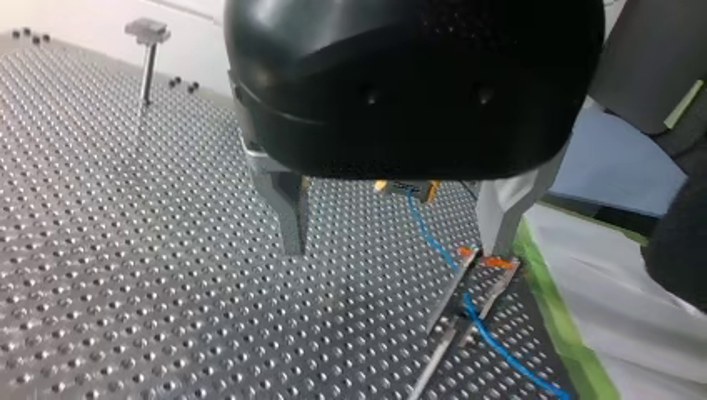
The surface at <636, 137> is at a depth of 1.290 metres.
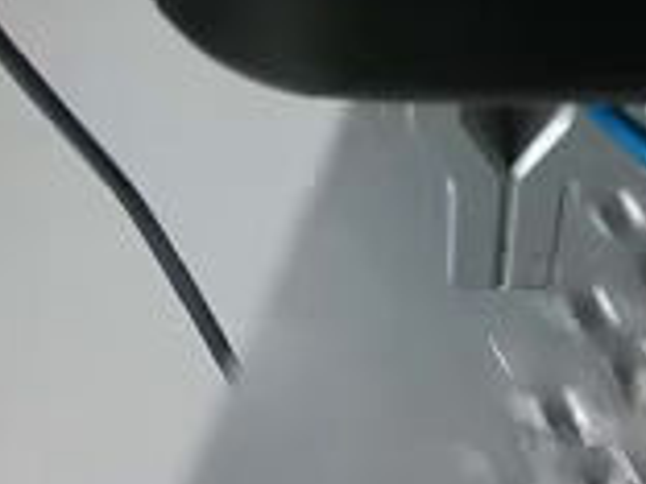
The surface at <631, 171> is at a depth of 0.223 metres.
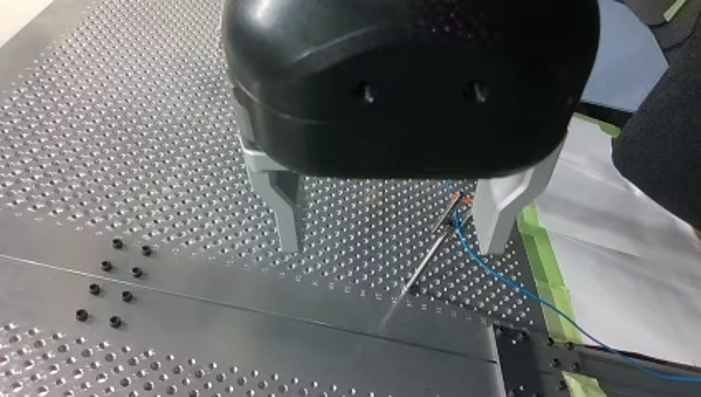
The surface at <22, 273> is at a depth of 0.482 metres.
